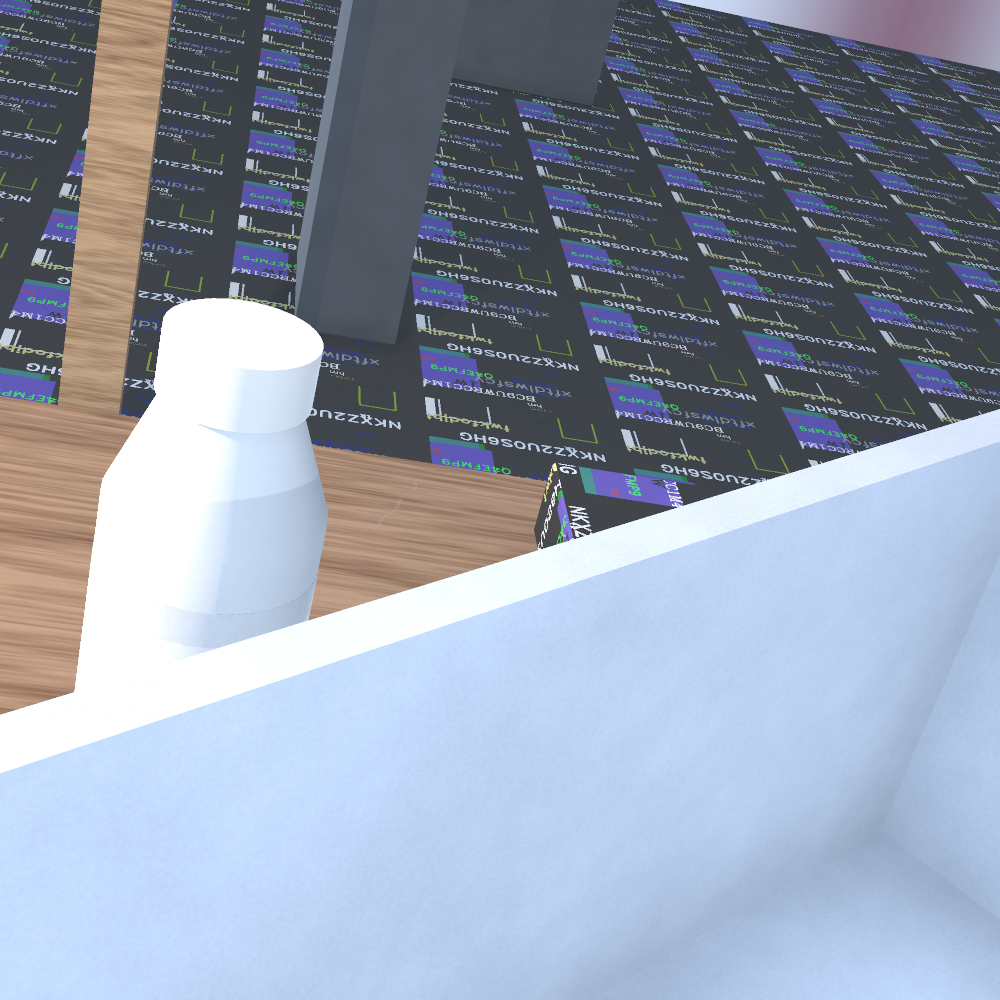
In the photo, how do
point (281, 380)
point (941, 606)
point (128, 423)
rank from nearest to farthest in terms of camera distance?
point (281, 380) < point (941, 606) < point (128, 423)

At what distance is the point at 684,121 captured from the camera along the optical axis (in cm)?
355.2

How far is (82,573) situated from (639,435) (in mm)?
1741

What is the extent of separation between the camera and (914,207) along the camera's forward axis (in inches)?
132.93

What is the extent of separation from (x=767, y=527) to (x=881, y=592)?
6.0 cm

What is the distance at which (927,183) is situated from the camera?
3.56 meters

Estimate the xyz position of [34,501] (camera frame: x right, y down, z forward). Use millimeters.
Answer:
(-131, 0, 470)

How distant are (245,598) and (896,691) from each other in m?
0.15

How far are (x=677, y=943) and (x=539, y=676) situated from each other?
123mm

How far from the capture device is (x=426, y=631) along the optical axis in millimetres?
238

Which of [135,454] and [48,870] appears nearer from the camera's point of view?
[48,870]

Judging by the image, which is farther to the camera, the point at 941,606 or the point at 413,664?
the point at 941,606

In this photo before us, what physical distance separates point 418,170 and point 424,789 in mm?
1904

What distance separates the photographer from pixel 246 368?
0.30 m

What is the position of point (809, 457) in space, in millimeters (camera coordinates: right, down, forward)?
(411, -56, 2217)

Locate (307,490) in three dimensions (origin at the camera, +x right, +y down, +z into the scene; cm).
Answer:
(-3.7, -0.2, 32.0)

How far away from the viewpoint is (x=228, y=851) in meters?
0.23

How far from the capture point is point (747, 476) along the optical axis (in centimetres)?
212.5

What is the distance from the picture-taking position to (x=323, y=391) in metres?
2.06

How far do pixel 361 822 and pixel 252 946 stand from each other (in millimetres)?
24

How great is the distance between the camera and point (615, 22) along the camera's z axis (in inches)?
166.65

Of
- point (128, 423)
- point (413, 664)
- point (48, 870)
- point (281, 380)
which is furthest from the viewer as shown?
point (128, 423)

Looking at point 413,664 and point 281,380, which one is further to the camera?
point 281,380
